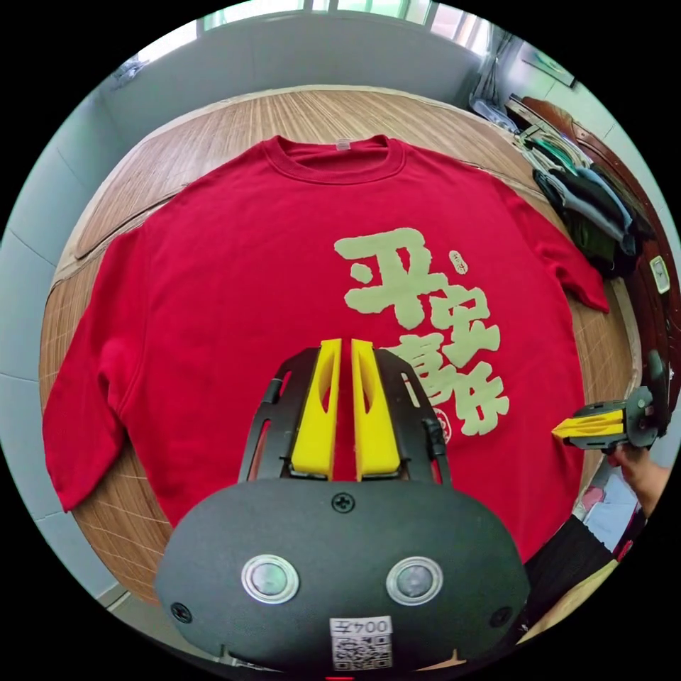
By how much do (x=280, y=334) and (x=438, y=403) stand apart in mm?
153

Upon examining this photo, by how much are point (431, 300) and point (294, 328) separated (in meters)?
0.13

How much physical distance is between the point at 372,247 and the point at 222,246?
16.0 cm

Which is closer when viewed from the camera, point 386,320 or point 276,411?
point 276,411

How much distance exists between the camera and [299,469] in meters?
0.06

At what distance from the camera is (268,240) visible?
181 millimetres

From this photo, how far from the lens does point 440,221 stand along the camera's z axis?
20.6 cm

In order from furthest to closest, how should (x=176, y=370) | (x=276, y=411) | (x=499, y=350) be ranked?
(x=499, y=350) > (x=176, y=370) > (x=276, y=411)

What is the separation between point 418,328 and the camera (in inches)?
7.05

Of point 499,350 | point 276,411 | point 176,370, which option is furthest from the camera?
point 499,350

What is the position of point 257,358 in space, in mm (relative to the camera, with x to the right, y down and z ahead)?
(-71, 10, 159)

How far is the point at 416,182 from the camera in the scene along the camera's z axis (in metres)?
0.22

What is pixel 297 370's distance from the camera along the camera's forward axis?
0.322 feet

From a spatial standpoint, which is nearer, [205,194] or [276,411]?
[276,411]

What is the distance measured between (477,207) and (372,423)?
1.147ft

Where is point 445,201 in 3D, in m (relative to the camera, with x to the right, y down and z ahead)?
(0.147, -0.206, 0.216)

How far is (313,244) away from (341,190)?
0.09 meters

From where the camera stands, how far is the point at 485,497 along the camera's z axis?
151 millimetres

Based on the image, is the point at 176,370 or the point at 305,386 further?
the point at 176,370

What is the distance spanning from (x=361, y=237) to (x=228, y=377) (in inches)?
7.39

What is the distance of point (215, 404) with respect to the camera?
15.0 cm

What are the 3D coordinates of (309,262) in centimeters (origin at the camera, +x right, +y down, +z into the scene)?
(-3.2, -8.2, 18.2)

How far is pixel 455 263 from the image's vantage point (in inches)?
7.71
